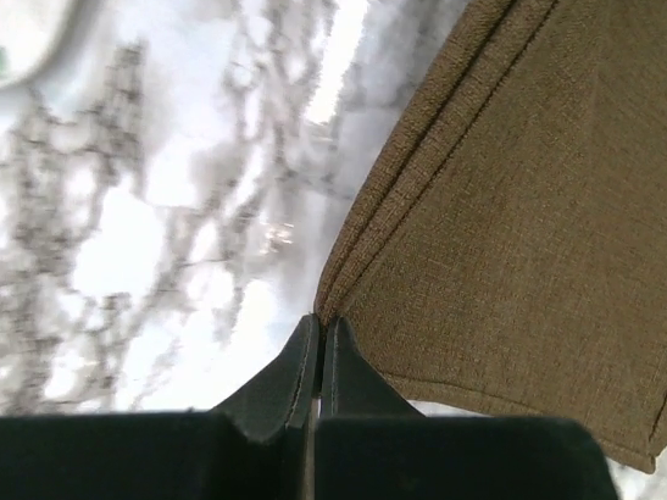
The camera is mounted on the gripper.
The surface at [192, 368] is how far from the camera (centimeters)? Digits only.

24.6

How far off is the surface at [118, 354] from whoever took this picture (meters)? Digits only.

0.245

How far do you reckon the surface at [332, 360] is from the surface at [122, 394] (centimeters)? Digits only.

18.7

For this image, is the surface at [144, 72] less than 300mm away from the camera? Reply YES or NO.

YES

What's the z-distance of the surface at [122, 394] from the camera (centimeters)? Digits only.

24.7

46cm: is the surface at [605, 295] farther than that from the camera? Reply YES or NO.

NO

